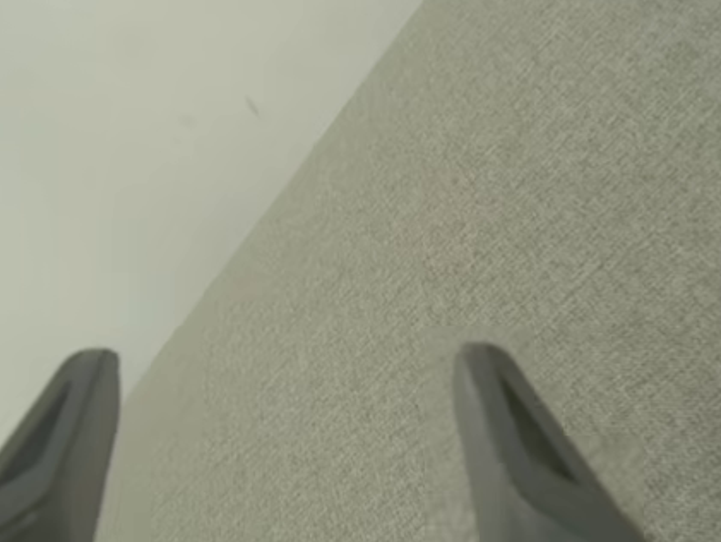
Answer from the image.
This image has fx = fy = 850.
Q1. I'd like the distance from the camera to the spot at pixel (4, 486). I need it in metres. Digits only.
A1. 0.085

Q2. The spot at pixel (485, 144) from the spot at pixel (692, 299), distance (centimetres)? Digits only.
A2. 11.1

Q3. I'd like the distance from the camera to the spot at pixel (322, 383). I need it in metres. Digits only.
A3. 0.289

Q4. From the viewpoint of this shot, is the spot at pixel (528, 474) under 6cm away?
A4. no

